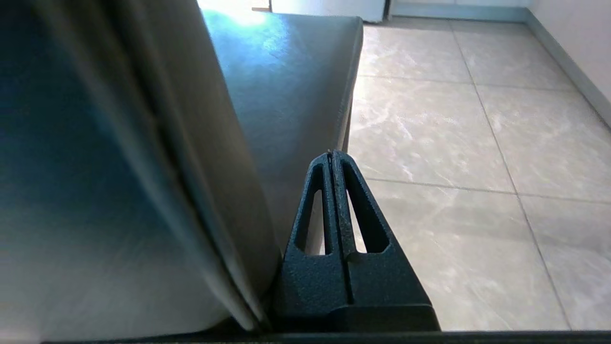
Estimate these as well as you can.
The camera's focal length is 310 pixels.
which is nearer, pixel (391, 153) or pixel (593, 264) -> pixel (593, 264)
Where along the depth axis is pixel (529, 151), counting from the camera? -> 106.4 centimetres
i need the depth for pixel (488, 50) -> 154.6 centimetres
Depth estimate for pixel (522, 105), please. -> 124.3 centimetres
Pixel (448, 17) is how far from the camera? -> 174.1 centimetres
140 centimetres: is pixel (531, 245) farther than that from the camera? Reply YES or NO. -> NO
